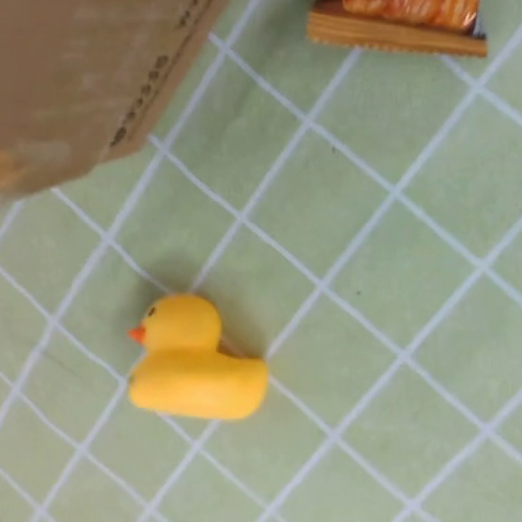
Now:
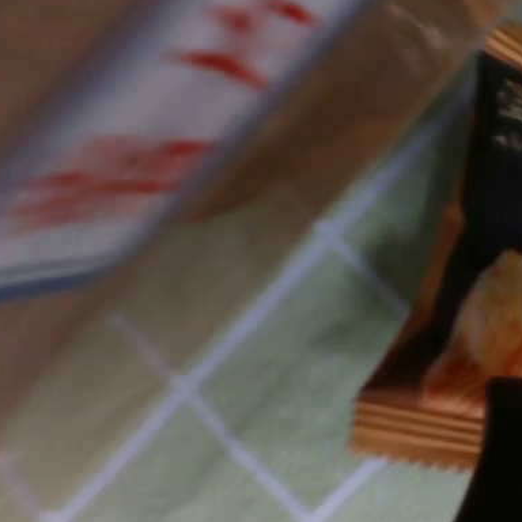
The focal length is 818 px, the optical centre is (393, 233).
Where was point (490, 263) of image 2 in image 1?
out of view
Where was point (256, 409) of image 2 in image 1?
[268, 54]
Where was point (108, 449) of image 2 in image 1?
[185, 92]
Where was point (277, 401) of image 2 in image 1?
[280, 47]
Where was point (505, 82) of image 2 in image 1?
out of view
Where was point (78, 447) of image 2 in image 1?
[167, 93]
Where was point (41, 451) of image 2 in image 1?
[146, 99]
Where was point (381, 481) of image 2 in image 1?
[345, 89]
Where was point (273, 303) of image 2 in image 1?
out of view
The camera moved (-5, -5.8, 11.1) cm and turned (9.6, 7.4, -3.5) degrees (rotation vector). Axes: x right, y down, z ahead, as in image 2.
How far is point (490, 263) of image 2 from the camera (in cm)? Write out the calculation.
Same point in image 1: out of view, so can't triangulate
Depth by eye ~ 14.1 cm
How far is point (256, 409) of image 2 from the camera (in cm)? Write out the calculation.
Same point in image 1: (268, 54)
Lens distortion: small
Corrected for the turn = (268, 54) rotated by (-9.6, -7.4, 3.5) degrees = (168, 180)
Disparity in y = 180 - 409 = -229 px
Pixels from centre = 180 - 233 = -53 px
Depth = (focal length * move down - pixels from centre * move ahead) / disparity = (818 * (-5.8) - (-53) * 11.1) / (-229) = (-4744.4 - (-588.3)) / (-229) = -4156.1 / (-229) = 18.1 cm
